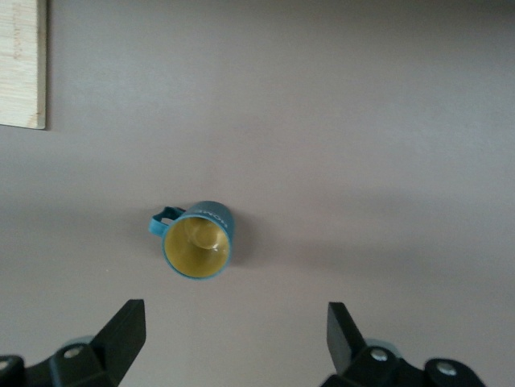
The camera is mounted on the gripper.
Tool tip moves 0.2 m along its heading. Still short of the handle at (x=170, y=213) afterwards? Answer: yes
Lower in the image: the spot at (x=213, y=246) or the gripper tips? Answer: the gripper tips
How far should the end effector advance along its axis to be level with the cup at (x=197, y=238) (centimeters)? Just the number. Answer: 30.0
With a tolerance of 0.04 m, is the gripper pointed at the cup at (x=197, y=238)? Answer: no
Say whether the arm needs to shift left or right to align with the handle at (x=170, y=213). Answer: left
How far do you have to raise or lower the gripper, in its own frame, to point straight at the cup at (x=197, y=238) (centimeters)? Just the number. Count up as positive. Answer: -4.0
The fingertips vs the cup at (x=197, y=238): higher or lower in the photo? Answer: lower
